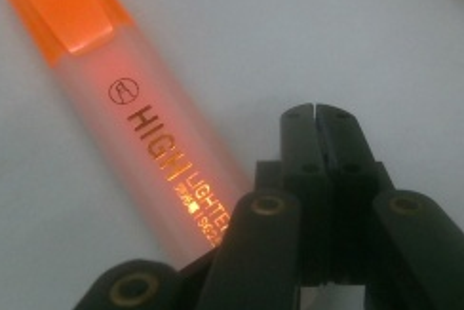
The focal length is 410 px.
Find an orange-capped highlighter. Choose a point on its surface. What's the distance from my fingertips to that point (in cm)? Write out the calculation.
Where the fingertips would meet: pixel (309, 141), depth ≈ 11.4 cm
Orange-capped highlighter: pixel (183, 175), depth ≈ 9.9 cm
Ahead = object depth − fingertip depth = 9.9 − 11.4 = -1.5 cm
Right of the fingertips ≈ -3.1 cm
Down from the fingertips ≈ 0.7 cm
Distance = √(ahead² + right² + down²) = √((-1.5)² + (-3.1)² + 0.7²) = 3.5 cm
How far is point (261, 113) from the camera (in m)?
0.116
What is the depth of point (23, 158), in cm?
10.4
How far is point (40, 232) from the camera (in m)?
0.098
